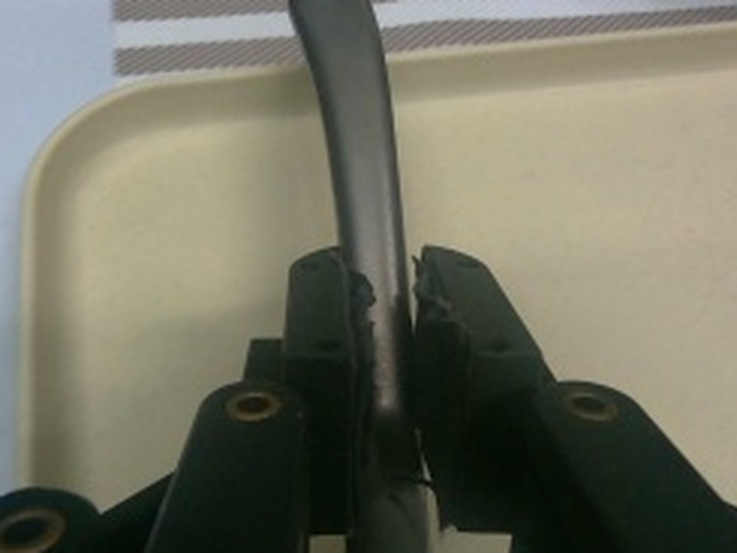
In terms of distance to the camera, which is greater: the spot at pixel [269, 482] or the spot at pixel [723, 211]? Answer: The spot at pixel [723, 211]
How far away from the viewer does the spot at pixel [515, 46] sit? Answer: 0.178 m
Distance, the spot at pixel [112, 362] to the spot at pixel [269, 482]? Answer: 0.083 m
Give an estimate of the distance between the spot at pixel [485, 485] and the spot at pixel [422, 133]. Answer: 0.113 m
